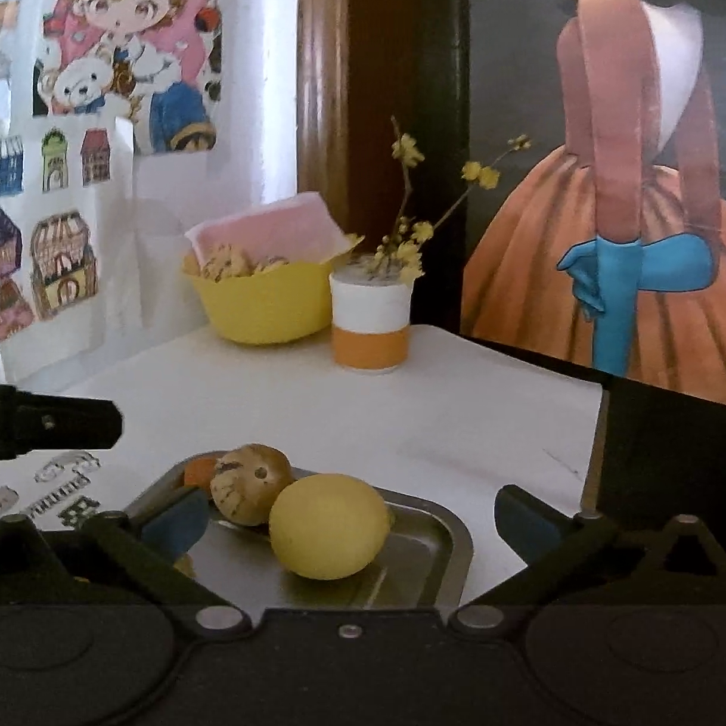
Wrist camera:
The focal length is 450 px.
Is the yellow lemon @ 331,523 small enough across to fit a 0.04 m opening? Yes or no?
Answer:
No
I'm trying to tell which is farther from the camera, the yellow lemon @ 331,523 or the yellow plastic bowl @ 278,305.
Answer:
yellow plastic bowl
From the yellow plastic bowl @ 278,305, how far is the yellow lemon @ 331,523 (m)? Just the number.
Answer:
0.290
